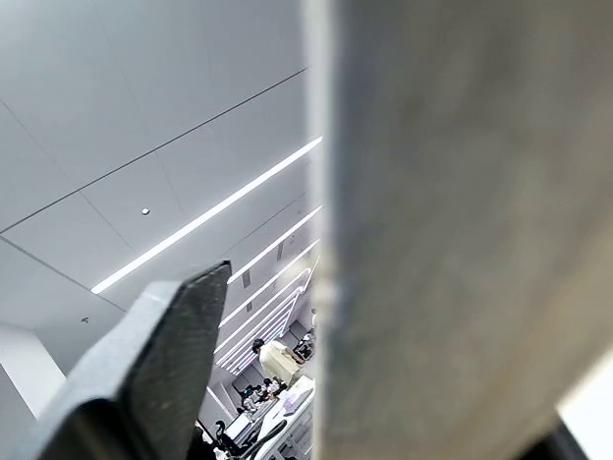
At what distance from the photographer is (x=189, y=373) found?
6.9cm

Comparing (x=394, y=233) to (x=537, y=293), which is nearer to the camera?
(x=537, y=293)

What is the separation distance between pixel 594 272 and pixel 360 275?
0.158ft

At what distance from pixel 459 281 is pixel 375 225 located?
0.03 m

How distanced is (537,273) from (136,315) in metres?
0.09

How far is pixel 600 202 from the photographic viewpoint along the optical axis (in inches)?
2.75

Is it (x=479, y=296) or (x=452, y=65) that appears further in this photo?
(x=452, y=65)

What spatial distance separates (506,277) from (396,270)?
0.02 m

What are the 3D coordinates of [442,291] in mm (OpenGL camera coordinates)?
(30, -14, -66)

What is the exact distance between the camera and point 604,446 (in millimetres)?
302

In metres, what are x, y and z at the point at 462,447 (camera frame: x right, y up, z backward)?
(0.026, -0.037, -0.048)

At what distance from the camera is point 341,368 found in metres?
0.06

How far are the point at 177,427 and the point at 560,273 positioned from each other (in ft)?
0.29

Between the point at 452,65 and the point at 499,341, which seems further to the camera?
the point at 452,65

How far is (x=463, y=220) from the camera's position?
7.8 centimetres

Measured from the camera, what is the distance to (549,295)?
59mm

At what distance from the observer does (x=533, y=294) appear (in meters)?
0.06

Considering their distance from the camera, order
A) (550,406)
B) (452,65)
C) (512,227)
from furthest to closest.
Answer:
(452,65) > (512,227) > (550,406)

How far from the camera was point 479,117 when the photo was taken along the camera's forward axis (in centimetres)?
9.3

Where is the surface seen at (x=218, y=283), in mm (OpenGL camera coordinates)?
(-27, -16, -90)

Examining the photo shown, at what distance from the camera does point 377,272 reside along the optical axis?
0.253 ft

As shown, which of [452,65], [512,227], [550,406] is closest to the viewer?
[550,406]

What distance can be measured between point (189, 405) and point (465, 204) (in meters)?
0.09
